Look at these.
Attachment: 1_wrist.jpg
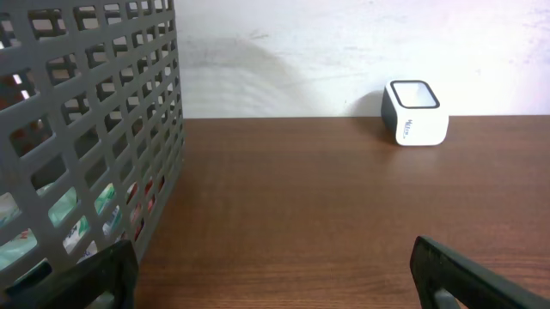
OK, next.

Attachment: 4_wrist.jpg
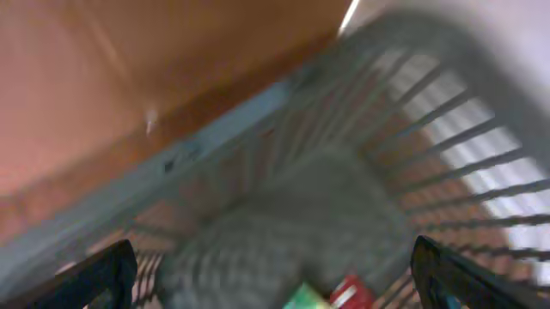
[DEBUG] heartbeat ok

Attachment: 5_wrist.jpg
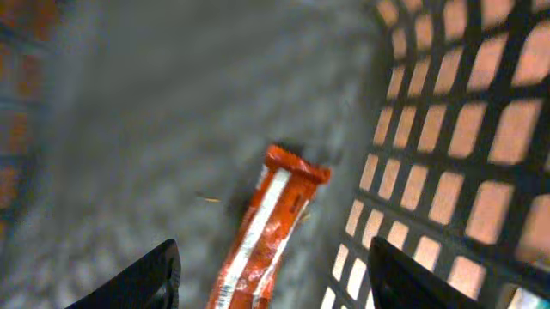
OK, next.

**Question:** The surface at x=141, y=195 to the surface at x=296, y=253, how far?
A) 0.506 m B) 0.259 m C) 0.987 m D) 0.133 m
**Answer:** D

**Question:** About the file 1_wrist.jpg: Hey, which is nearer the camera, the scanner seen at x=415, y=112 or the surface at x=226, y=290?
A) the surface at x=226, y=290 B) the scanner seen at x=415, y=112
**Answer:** A

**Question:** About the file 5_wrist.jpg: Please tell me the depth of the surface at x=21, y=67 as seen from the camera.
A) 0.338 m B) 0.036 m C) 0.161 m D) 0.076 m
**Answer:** C

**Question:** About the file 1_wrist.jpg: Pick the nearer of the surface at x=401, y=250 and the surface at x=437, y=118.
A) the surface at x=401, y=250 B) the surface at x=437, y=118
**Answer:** A

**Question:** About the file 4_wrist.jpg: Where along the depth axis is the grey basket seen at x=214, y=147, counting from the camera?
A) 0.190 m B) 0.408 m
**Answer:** A

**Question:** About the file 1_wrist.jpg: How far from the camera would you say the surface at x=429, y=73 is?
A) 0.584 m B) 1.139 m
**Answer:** A

